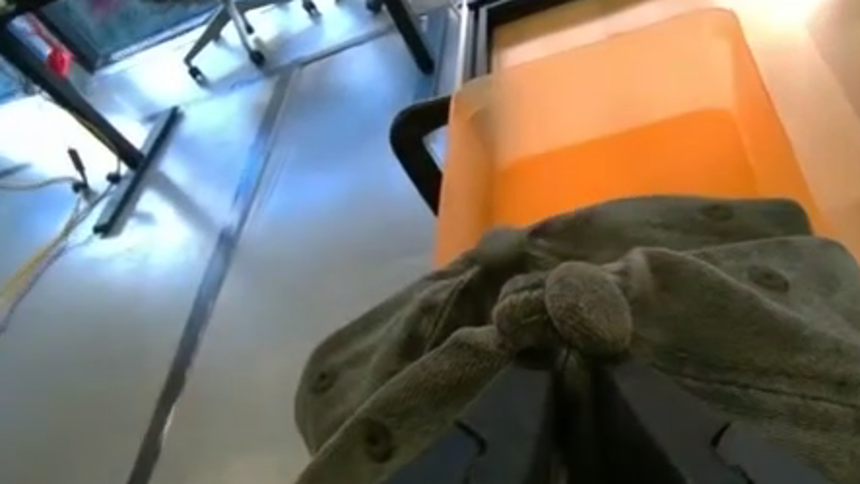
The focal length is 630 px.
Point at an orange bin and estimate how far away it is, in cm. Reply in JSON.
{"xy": [635, 117], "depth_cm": 43.2}
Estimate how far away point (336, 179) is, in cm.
211.8
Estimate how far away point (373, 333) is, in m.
0.20
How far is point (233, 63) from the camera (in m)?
3.05
